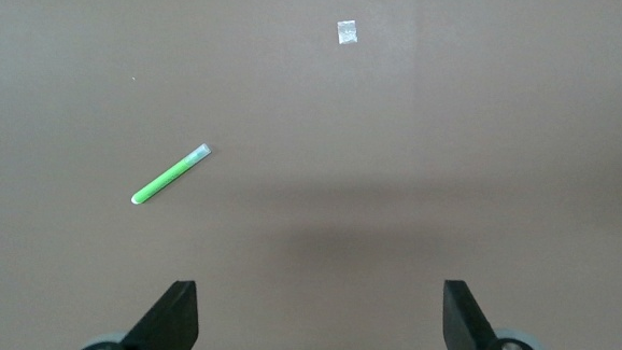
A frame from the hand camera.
How far past the fingertips, in the pointing direction, is the small pale tape square? Report lengths in centimeters.
about 41.3 centimeters
Estimate how far the small pale tape square sits to the left or right of the gripper tips. Report lengths in centimeters.
right 0.7 centimeters
